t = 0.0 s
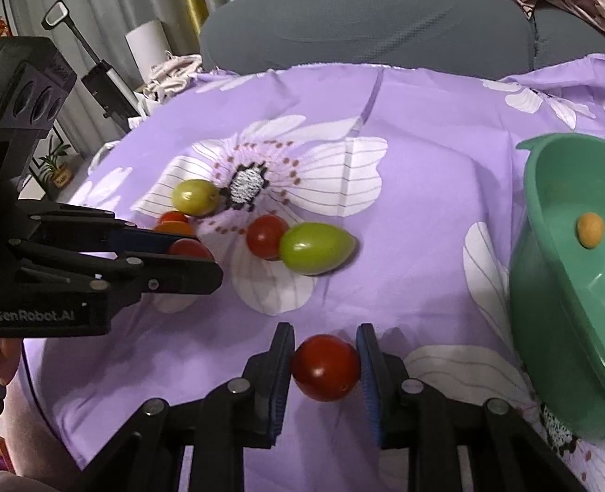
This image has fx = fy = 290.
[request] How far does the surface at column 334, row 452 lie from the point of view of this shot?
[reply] 10.6 cm
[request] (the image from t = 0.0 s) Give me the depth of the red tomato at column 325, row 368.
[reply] 9.9 cm
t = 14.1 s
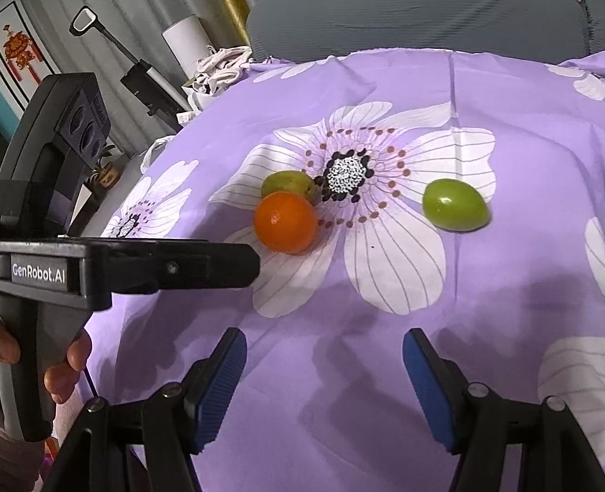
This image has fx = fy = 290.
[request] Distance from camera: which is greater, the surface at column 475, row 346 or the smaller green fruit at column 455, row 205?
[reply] the smaller green fruit at column 455, row 205
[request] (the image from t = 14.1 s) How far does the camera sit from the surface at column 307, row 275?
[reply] 19.7 cm
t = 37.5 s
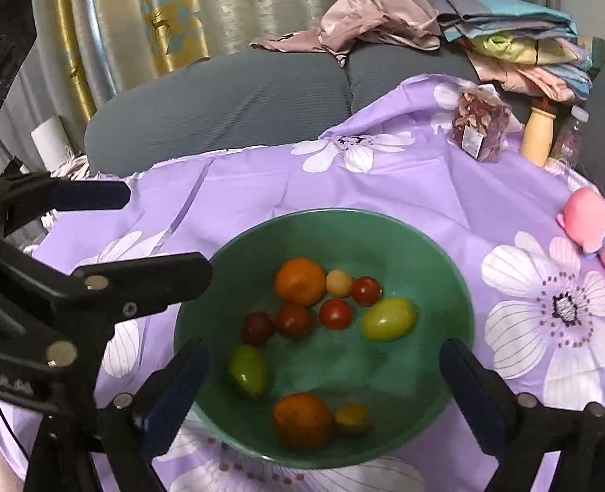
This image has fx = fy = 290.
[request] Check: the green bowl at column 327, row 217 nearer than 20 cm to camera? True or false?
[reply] false
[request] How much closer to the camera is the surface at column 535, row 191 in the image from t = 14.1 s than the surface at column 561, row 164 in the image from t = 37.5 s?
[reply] 24.3 cm
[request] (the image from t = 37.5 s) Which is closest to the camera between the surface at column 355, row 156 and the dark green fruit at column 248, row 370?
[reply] the dark green fruit at column 248, row 370
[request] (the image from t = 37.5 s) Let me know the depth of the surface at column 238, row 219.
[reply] 38.2 cm
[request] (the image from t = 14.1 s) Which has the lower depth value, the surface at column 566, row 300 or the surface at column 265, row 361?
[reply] the surface at column 566, row 300
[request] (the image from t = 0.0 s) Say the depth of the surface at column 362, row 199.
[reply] 20.3 cm
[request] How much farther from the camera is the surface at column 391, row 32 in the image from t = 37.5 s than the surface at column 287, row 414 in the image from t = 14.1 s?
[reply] 31.1 cm
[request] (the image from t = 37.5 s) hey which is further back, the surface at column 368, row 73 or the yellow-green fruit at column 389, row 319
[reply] the surface at column 368, row 73
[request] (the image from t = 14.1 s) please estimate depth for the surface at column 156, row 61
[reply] 117.5 cm
